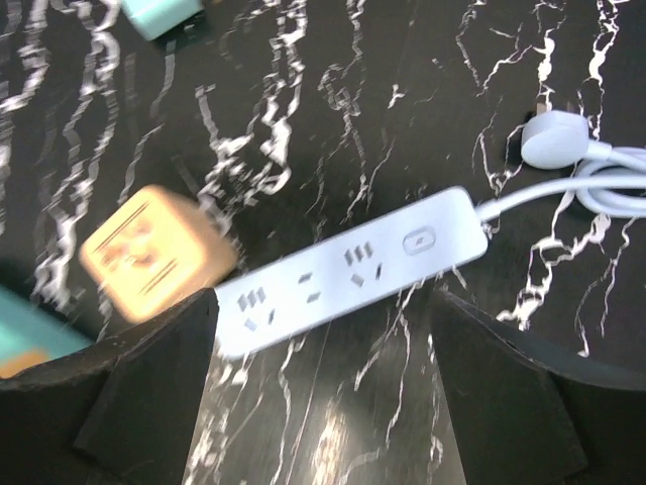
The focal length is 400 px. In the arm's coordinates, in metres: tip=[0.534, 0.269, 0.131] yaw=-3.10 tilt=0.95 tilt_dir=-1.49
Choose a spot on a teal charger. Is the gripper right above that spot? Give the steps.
Teal charger: pixel (153, 17)
Spot straight below the gripper: (331, 290)
Error right in the picture ≈ -0.113 m
Error up in the picture ≈ 0.175 m
Picture right, in the arm's axes = (cos(yaw), sin(yaw)) = (cos(-3.10), sin(-3.10)) = (-0.999, -0.042)
Picture up, in the arm's axes = (-sin(yaw), cos(yaw)) = (0.042, -0.999)
Move = error right * picture right + error up * picture up = -0.113 * (-0.999, -0.042) + 0.175 * (0.042, -0.999) = (0.120, -0.170) m
New position = tip + move = (0.534, 0.269) + (0.120, -0.170) = (0.654, 0.099) m
Length of the move = sqrt(0.120^2 + (-0.170)^2) = 0.208 m
Lined up (within 0.02 m)? 0.208 >= 0.02, so no
